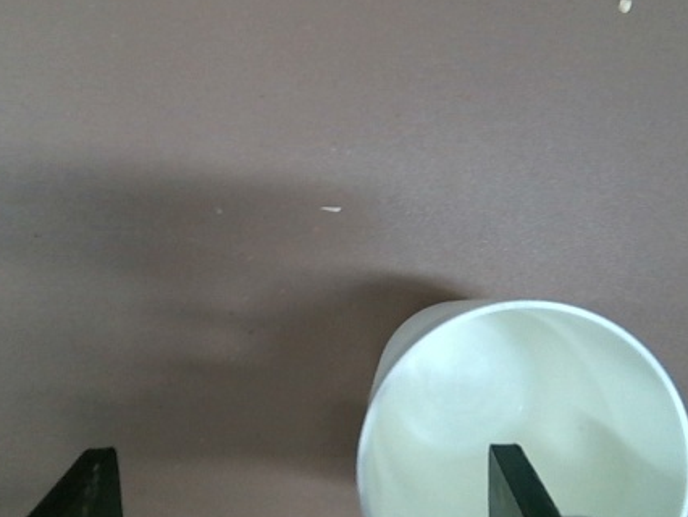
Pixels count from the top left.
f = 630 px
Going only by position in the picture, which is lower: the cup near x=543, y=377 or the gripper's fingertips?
the gripper's fingertips

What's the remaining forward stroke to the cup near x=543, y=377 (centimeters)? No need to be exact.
3

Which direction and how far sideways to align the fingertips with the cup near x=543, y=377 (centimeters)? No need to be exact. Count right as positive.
7

